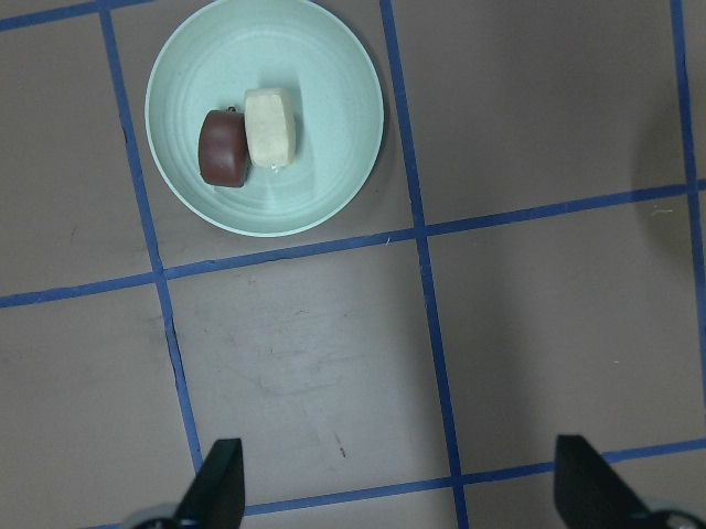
- which of the reddish-brown bun at [223, 148] and the spot at [555, 412] does the camera see from farther away
- the spot at [555, 412]
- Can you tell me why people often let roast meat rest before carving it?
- Resting helps the meat keep more of its juices when it is cut.
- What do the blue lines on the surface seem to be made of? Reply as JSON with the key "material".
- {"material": "tape"}
- what's the real distance the cream bun at [271, 128] to the reddish-brown bun at [223, 148]
- ~43 mm
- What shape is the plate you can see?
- Round
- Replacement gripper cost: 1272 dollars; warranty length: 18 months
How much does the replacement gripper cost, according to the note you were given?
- The replacement gripper costs 1272 dollars.
- the depth at the cream bun at [271, 128]?
- ~406 mm
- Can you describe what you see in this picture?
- A plate holding a dark reddish-brown item and a cream-coloured item sits on a grey surface marked with a grid of blue lines, with dark gripper fingers at the bottom.
